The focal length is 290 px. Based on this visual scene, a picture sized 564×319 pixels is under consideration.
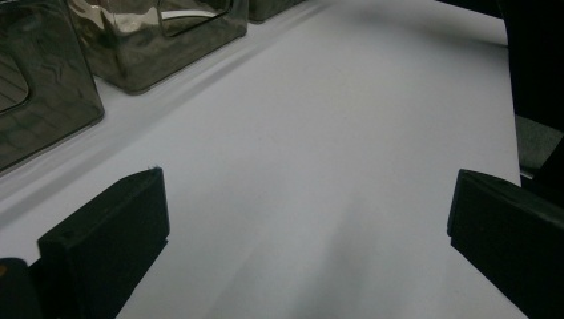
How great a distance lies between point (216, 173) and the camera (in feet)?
0.57

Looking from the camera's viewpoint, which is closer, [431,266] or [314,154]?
[431,266]

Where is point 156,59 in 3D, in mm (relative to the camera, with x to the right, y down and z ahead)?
(-92, -74, 210)

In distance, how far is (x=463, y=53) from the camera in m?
0.35

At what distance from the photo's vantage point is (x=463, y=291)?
5.72 inches

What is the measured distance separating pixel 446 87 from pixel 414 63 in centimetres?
4.6

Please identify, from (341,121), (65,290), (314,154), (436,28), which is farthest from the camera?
(436,28)

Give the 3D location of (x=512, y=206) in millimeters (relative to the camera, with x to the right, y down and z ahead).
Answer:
(54, 11, 67)

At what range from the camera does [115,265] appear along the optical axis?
65mm

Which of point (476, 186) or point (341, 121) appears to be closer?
point (476, 186)

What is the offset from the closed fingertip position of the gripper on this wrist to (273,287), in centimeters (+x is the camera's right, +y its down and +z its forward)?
(-1.4, 5.2, 2.0)

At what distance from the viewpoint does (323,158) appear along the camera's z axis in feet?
0.64

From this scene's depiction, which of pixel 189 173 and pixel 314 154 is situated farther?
pixel 314 154

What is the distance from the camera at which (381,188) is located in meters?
0.18

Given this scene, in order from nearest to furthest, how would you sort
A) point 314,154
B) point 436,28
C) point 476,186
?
point 476,186 → point 314,154 → point 436,28

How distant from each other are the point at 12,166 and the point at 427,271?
0.23m

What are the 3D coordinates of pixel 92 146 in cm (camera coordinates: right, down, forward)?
(-11.5, -0.8, 17.4)

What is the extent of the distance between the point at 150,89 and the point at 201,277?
15.1cm

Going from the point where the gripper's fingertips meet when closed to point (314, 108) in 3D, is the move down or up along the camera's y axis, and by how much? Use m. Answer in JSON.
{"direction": "up", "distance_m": 0.049}

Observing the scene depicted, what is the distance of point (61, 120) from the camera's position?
0.546ft

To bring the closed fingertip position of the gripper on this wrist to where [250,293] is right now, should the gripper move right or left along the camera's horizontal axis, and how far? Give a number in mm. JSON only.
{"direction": "left", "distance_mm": 24}

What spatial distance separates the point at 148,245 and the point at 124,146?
0.12 meters

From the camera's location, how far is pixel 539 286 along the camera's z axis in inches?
2.48

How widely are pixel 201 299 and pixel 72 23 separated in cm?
15.5

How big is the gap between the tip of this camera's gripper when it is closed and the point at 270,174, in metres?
0.07

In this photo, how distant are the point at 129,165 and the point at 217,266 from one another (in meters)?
0.08

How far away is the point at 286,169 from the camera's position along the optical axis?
0.18m
